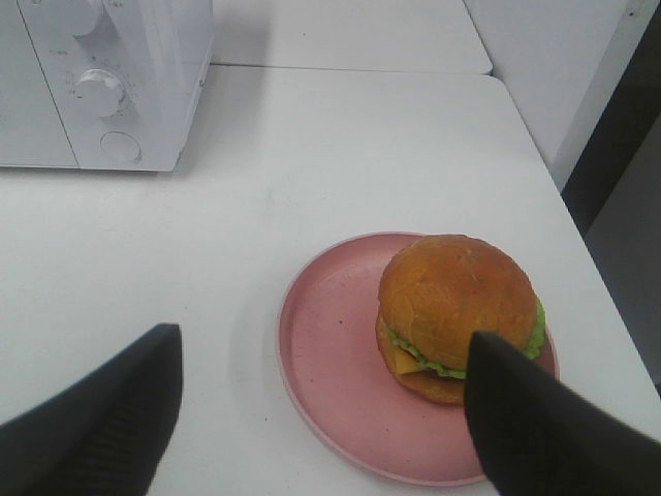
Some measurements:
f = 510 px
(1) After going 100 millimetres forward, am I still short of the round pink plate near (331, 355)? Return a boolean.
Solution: True
